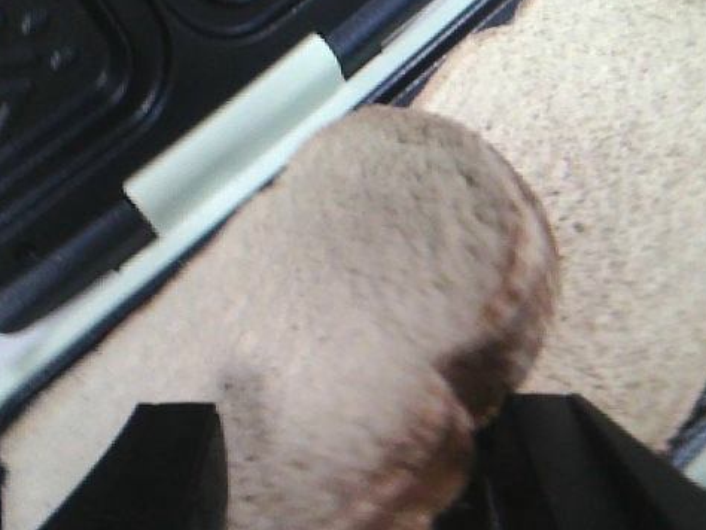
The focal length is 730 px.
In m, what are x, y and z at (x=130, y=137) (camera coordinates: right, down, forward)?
(-0.063, -0.036, 0.205)

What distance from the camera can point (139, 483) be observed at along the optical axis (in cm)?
9.3

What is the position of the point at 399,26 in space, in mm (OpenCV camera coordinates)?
(15, -79, 241)

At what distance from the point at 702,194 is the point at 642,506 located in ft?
0.392

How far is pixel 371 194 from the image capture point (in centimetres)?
14.8

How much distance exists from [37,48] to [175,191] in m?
0.055

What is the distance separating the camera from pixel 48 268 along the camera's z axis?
207 millimetres

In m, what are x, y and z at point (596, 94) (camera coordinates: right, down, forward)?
(0.066, -0.046, 0.200)

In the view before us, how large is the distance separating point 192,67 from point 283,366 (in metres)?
0.105

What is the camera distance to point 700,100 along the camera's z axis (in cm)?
19.2

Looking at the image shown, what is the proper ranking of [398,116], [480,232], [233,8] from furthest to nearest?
[233,8] > [398,116] > [480,232]

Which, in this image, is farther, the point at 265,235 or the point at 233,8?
the point at 233,8

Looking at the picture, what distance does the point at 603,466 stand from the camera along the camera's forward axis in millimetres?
93

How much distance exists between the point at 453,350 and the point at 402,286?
16mm

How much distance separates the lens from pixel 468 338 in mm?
120

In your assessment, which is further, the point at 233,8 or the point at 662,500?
the point at 233,8

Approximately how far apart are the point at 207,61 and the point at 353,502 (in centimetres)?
13.8

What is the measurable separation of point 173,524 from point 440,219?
7.0 cm

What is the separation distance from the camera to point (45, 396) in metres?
0.192

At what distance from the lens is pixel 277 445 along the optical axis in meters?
0.132

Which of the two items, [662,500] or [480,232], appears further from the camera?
[480,232]

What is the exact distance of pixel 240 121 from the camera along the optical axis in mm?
220

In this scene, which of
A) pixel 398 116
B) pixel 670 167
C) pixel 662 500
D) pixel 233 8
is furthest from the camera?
pixel 233 8
